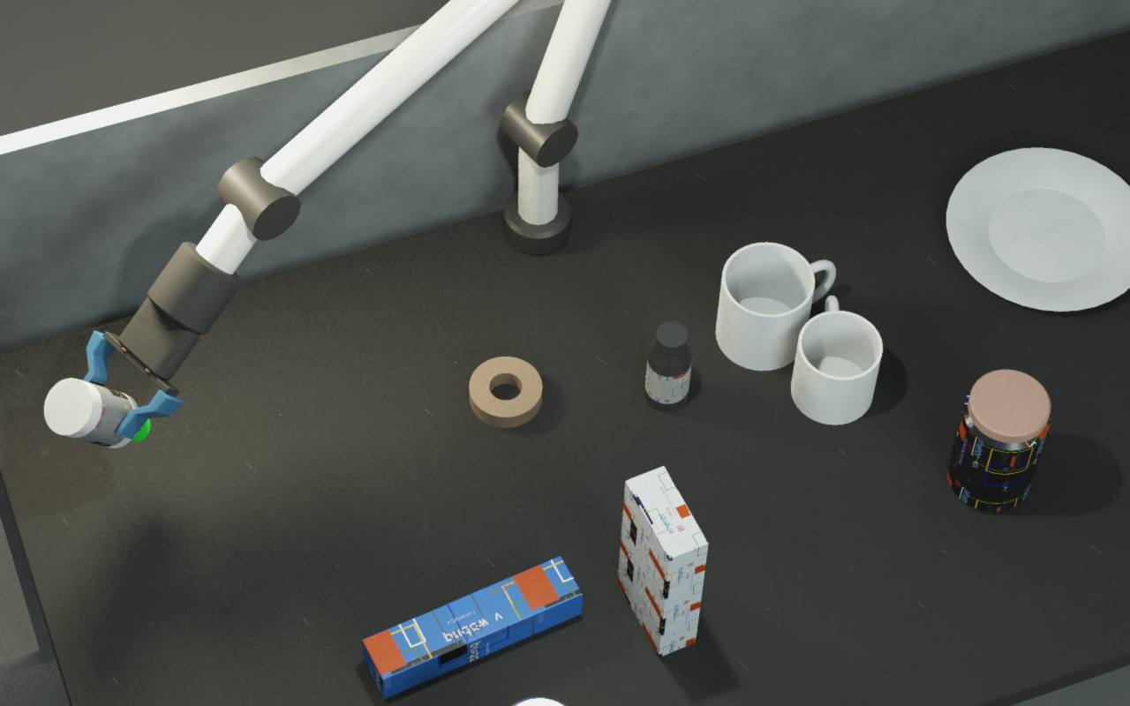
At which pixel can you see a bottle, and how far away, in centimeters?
(668,368), 251.2 centimeters

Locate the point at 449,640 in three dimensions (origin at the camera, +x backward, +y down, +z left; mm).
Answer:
(-2381, 258, 104)

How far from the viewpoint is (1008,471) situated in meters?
2.45

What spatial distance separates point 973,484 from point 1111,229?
1.234 ft

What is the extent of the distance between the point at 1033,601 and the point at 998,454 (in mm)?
147

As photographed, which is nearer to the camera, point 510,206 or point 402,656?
point 402,656

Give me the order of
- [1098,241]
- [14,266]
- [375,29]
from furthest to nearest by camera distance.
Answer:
[375,29]
[1098,241]
[14,266]

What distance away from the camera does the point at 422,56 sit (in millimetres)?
2353

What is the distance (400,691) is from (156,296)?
41.7 centimetres

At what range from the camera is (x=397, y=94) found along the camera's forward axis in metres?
2.36

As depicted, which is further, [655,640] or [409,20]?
[409,20]

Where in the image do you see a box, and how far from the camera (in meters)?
(661, 560), 2.295 meters

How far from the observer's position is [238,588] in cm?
245.0

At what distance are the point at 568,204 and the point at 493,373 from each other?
212 millimetres

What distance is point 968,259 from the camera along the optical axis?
2668mm

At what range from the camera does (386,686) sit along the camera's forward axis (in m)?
2.37

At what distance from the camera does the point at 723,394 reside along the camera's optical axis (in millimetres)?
2585

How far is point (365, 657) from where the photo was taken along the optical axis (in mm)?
2396

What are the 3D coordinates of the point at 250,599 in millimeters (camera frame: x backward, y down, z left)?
(-2444, 228, 291)
